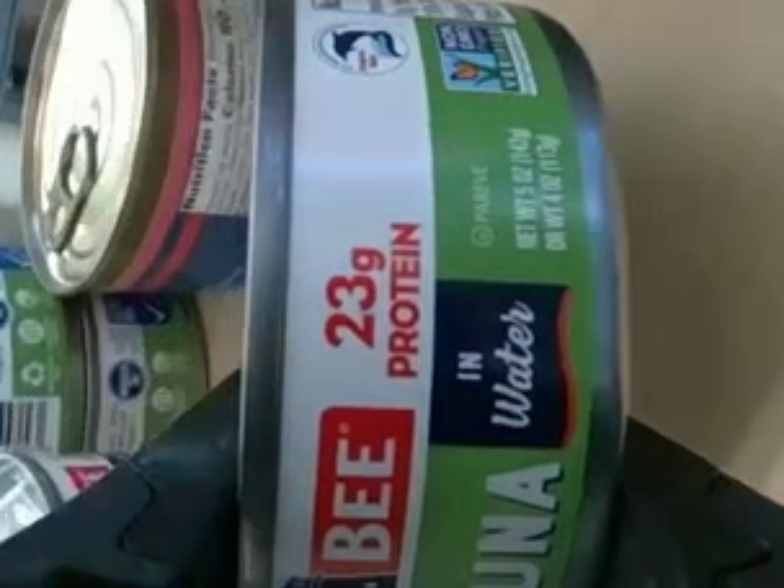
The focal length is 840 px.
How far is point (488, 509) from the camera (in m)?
0.072
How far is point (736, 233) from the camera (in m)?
0.106
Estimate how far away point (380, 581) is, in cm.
7.4
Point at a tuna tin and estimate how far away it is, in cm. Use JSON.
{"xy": [424, 308], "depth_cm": 7.1}
